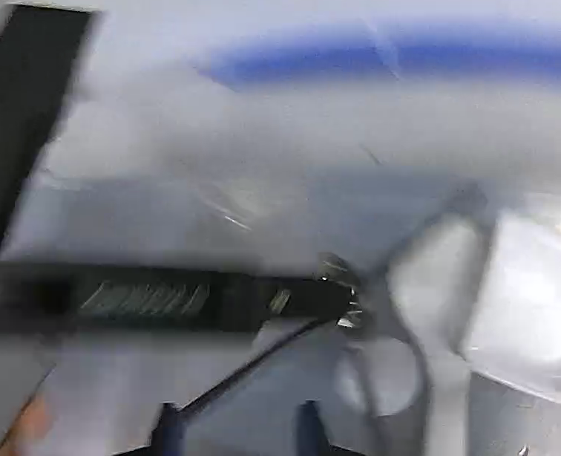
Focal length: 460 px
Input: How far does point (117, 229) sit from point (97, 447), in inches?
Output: 10.7 in
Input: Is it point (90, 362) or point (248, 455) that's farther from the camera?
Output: point (90, 362)
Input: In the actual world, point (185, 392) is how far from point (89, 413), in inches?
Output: 4.7 in
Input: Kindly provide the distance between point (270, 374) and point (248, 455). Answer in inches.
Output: 3.1 in
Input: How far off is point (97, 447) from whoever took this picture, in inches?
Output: 16.0 in
